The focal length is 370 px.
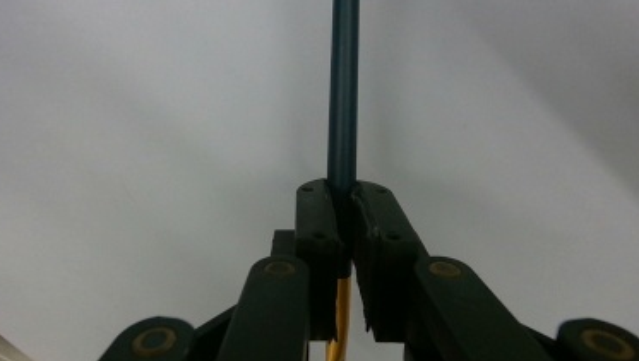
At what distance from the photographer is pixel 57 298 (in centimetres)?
14.3

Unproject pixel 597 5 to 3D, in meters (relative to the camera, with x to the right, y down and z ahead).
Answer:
(0.081, -0.051, 0.112)

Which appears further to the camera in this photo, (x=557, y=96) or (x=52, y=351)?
(x=52, y=351)

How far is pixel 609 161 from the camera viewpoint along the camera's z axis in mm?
121

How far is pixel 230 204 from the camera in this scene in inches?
5.14

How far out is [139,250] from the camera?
0.447 feet

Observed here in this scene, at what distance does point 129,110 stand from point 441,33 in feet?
0.344

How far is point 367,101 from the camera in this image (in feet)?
0.396

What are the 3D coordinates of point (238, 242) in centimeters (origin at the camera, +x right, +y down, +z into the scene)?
(-2.9, 2.2, 13.3)

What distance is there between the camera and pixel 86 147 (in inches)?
5.08

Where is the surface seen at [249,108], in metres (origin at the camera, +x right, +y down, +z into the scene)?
(-0.023, -0.024, 0.123)

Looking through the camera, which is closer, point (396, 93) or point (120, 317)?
point (396, 93)

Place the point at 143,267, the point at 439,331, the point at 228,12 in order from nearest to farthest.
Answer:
the point at 439,331 → the point at 228,12 → the point at 143,267

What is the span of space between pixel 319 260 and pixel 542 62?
9.8 centimetres

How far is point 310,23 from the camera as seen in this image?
11.7cm

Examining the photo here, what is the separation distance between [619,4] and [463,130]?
2.16 inches

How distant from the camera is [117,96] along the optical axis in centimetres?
12.5

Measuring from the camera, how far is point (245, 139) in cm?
12.6

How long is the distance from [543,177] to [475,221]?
0.026 metres

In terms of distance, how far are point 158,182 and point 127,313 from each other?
0.056 m

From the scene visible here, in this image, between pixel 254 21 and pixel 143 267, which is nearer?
pixel 254 21

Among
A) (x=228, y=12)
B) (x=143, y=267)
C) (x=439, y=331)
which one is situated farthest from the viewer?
(x=143, y=267)

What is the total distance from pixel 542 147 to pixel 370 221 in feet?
0.257
